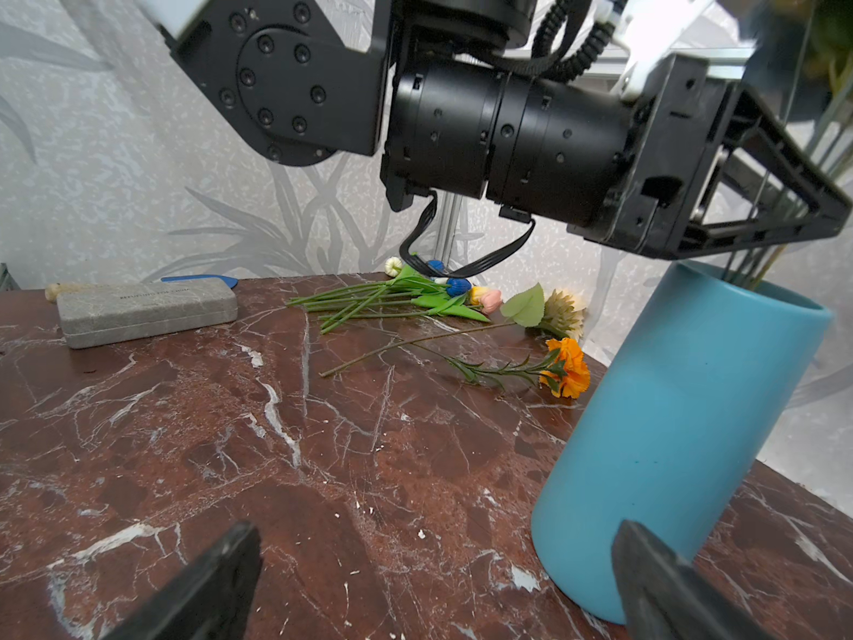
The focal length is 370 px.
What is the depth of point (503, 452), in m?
0.369
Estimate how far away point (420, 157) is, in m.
0.176
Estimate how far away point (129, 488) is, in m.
0.264
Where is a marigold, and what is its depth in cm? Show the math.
Location: (570, 383)
Edges: (565, 338), (565, 396)
Apparent span = 396 - 338 = 58 px
Actual span ≈ 7.1 cm
Distance = focal length * actual span / apparent span = 370 * 7.1 / 58 = 45.3 cm
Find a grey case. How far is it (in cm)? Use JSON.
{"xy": [111, 313], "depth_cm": 38.5}
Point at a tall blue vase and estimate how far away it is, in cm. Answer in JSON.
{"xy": [719, 349], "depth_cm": 17.6}
